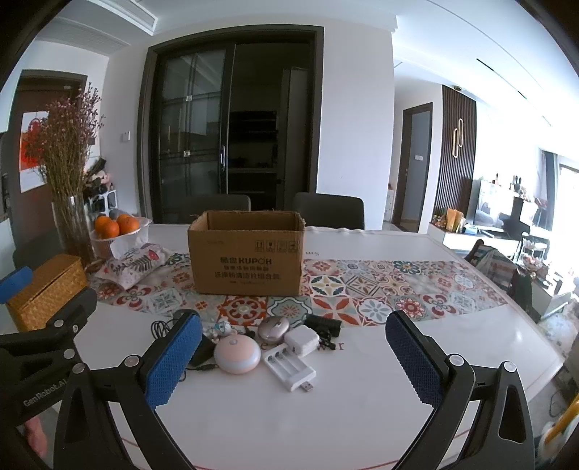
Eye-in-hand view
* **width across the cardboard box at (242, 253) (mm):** 224
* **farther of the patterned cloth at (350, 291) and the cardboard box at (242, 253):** patterned cloth
